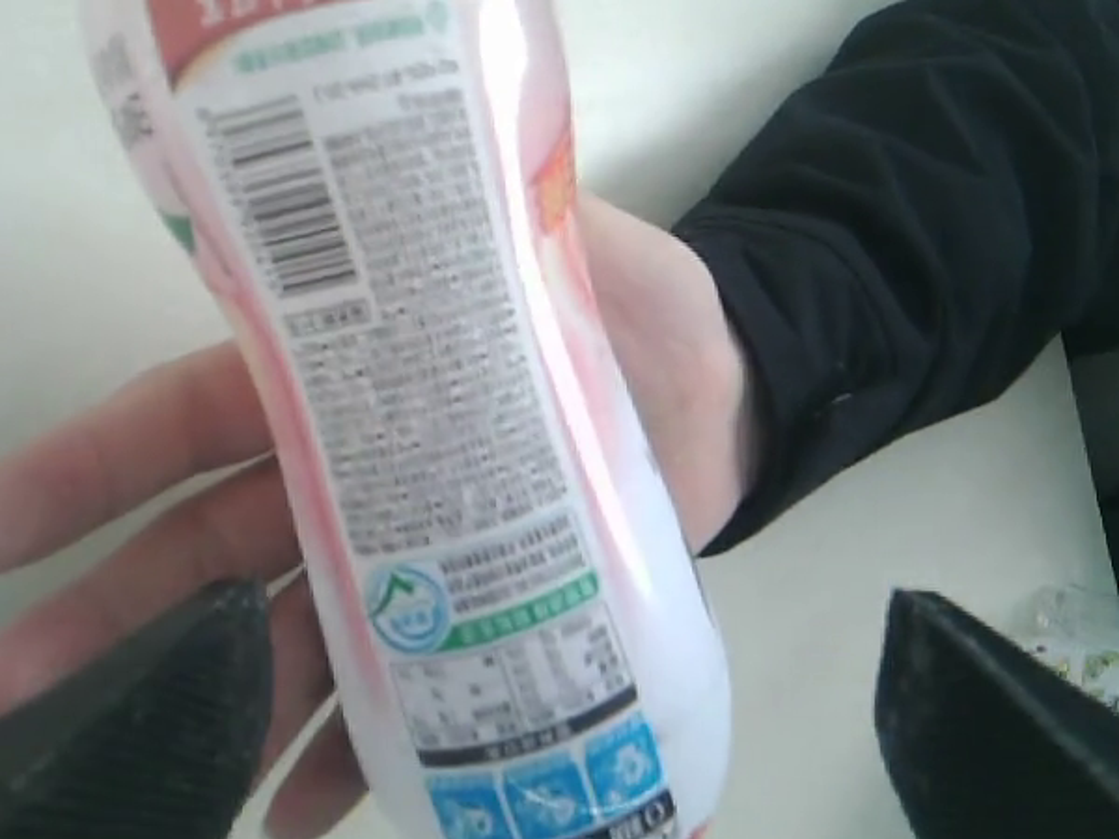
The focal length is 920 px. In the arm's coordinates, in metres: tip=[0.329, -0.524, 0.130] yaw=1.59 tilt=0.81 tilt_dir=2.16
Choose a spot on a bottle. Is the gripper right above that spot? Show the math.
Bottle: at (355, 163)
Where the gripper would land: (591, 650)
Error right in the image ≈ -0.035 m
Error up in the image ≈ 0.056 m
Image right, in the arm's axes = (cos(yaw), sin(yaw)) = (cos(1.59), sin(1.59)) = (-0.019, 1.000)
Image up, in the arm's axes = (-sin(yaw), cos(yaw)) = (-1.000, -0.019)
Move = error right · image right + error up · image up = -0.035 · (-0.019, 1.000) + 0.056 · (-1.000, -0.019) = (-0.055, -0.036) m
Goal = tip + move = (0.329, -0.524) + (-0.055, -0.036) = (0.274, -0.560) m
Length of the move = √((-0.055)² + (-0.036)²) = 0.066 m
Lined up (within 0.02 m)? 0.066 ≥ 0.02, so no
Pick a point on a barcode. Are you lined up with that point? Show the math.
Barcode: at (269, 157)
Where the gripper would land: (591, 650)
Error right in the image ≈ -0.042 m
Error up in the image ≈ 0.057 m
Image right, in the arm's axes = (cos(yaw), sin(yaw)) = (cos(1.59), sin(1.59)) = (-0.019, 1.000)
Image up, in the arm's axes = (-sin(yaw), cos(yaw)) = (-1.000, -0.019)
Move = error right · image right + error up · image up = -0.042 · (-0.019, 1.000) + 0.057 · (-1.000, -0.019) = (-0.056, -0.043) m
Goal = tip + move = (0.329, -0.524) + (-0.056, -0.043) = (0.273, -0.567) m
Length of the move = √((-0.056)² + (-0.043)²) = 0.071 m
Lined up (within 0.02 m)? 0.071 ≥ 0.02, so no
